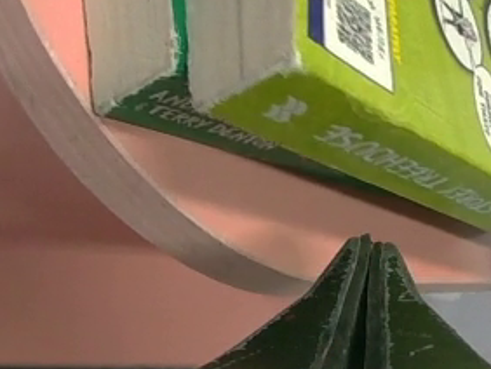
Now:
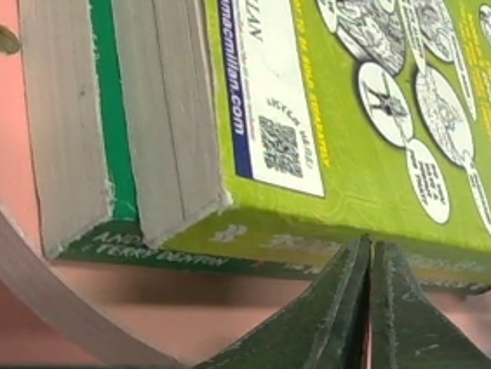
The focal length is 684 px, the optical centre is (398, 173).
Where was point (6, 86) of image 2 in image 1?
out of view
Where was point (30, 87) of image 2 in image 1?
out of view
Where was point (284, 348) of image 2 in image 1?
on the gripper
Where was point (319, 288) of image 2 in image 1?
on the gripper
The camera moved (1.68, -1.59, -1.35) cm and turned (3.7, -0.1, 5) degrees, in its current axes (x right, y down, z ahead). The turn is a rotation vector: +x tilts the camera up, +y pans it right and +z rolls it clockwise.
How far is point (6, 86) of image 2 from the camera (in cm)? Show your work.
Match in image 1: out of view, so can't triangulate
Estimated depth ≈ 15.7 cm
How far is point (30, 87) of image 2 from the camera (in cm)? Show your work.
Match in image 1: out of view, so can't triangulate
Estimated depth ≈ 15.9 cm
